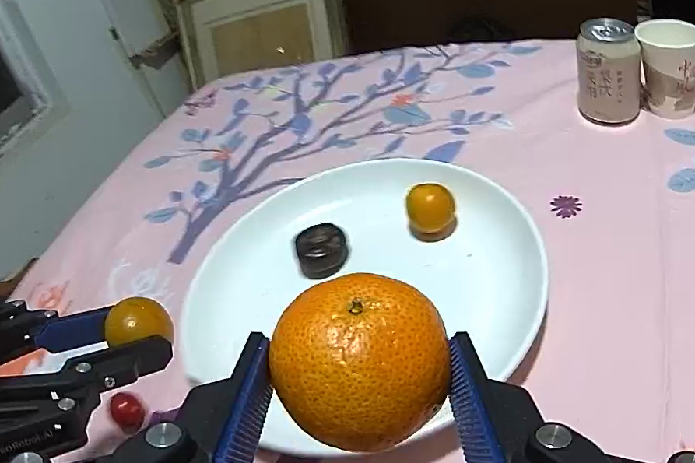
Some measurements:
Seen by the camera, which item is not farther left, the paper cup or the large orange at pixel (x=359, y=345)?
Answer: the paper cup
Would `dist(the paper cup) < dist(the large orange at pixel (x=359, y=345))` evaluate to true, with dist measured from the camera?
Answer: no
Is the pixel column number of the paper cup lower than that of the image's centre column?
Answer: no
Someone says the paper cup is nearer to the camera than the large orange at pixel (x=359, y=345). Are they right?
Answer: no
